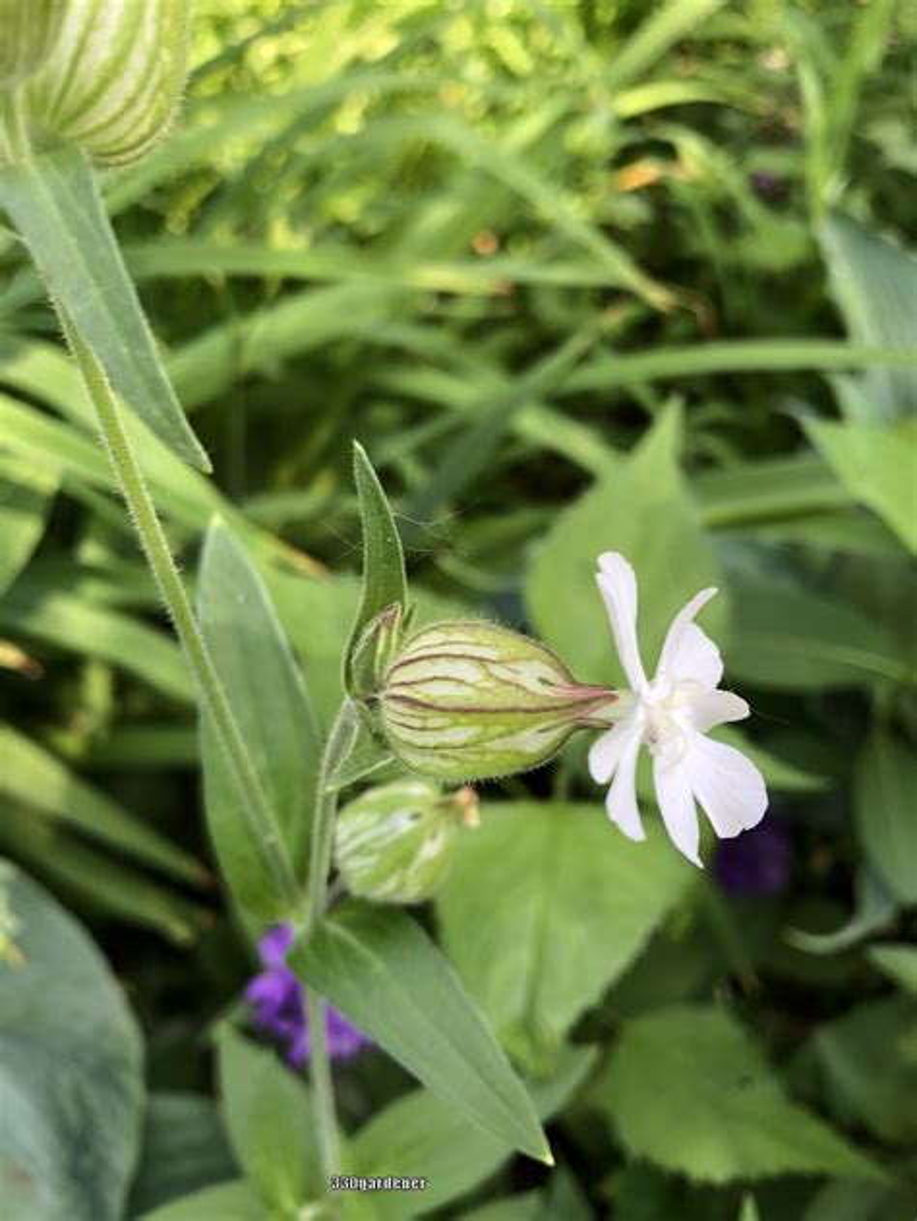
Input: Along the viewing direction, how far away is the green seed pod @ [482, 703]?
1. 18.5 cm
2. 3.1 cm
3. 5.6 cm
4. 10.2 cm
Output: 1. 18.5 cm
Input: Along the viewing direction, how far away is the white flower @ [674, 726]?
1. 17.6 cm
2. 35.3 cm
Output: 1. 17.6 cm
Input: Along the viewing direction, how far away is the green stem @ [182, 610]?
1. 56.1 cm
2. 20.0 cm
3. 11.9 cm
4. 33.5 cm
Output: 2. 20.0 cm
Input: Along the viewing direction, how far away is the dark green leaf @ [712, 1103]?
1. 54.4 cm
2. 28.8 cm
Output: 2. 28.8 cm
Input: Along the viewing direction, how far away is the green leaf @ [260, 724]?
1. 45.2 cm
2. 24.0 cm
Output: 2. 24.0 cm
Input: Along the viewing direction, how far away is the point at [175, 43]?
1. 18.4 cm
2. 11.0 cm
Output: 1. 18.4 cm
